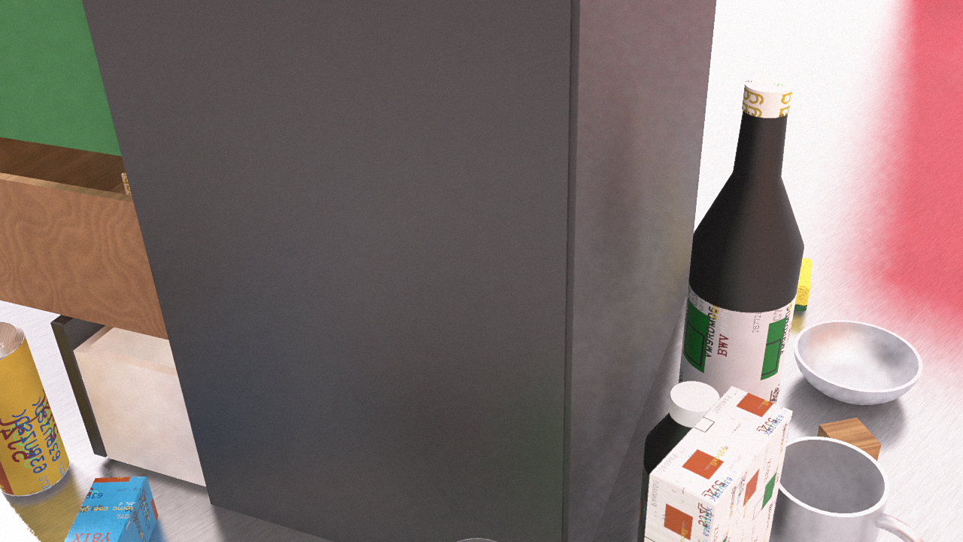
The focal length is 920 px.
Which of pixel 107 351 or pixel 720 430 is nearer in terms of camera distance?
pixel 720 430

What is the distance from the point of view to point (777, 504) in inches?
23.76

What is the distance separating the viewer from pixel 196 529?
68.4cm

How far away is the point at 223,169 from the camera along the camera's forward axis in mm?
530

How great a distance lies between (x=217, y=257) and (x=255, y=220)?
4.7 cm

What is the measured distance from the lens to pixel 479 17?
42.4cm

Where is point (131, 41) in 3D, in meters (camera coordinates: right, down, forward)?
(-0.193, -0.127, 0.508)

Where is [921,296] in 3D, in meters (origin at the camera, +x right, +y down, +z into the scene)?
(0.437, 0.026, 0.916)

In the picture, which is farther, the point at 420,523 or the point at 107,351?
the point at 107,351

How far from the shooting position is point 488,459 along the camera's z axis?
56.7cm

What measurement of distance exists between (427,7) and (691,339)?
354 mm

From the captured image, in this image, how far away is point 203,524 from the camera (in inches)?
27.10

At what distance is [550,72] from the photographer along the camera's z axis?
42.4 cm

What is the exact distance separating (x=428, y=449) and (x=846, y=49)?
4.197 feet

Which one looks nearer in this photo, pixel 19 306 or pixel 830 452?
pixel 830 452

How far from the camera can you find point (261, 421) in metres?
0.632

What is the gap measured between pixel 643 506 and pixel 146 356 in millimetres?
418

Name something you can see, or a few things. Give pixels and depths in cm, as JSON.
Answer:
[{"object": "bowl", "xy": [857, 361], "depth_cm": 82.2}]
